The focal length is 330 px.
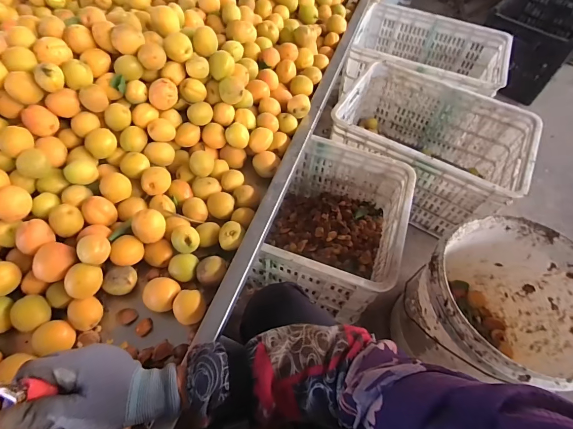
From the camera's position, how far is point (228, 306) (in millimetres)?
430

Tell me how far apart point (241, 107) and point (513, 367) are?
2.089 ft

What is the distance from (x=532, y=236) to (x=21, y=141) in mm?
961

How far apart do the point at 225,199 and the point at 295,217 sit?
479 mm

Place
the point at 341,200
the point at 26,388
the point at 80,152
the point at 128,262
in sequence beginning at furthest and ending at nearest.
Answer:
the point at 341,200 → the point at 80,152 → the point at 128,262 → the point at 26,388

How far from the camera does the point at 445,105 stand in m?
1.115

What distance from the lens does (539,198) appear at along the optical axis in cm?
127.7

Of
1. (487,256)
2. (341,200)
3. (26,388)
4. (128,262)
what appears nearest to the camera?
(26,388)

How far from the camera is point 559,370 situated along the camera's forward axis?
0.642m

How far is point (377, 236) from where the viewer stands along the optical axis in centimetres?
91.1

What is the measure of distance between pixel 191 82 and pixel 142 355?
43.5cm

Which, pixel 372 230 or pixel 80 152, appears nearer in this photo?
pixel 80 152

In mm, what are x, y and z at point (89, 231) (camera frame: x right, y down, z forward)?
(-288, 25, 472)

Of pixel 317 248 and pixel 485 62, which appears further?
pixel 485 62

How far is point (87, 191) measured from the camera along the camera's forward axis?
19.79 inches

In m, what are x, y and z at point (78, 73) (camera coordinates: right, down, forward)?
(-0.325, -0.221, 0.504)

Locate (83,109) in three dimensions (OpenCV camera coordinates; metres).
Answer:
(-0.325, -0.168, 0.518)

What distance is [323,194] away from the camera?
1.023 meters

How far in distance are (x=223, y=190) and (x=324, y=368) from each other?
0.344 meters

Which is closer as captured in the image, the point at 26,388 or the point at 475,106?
the point at 26,388

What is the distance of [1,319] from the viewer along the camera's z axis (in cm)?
42.5

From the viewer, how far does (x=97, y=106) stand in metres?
0.521

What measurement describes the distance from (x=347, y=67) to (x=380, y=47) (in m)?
0.366
